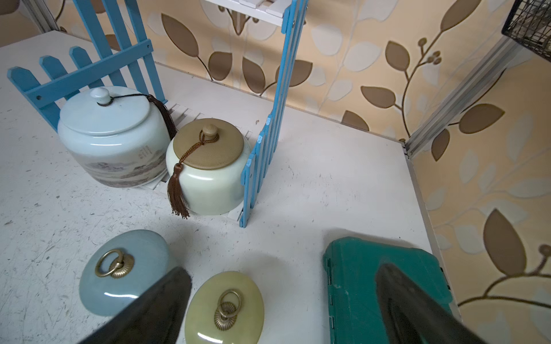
### Suppose a fan blew on the brown tassel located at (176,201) from the side that faces away from the centre of the picture. Which way would it get pushed, right or left?
right

### Suppose the brown tassel was the goal and the gripper had been traveling to the right as the camera sees it. Has it stopped short or overshot?
overshot

